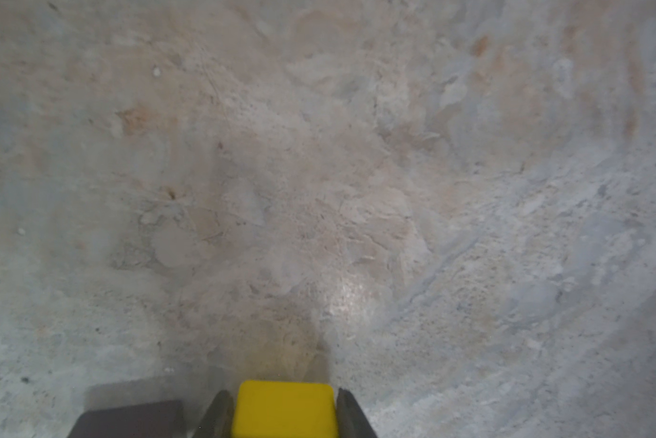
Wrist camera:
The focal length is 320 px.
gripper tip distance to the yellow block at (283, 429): 0.018 m
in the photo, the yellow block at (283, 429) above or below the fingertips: below
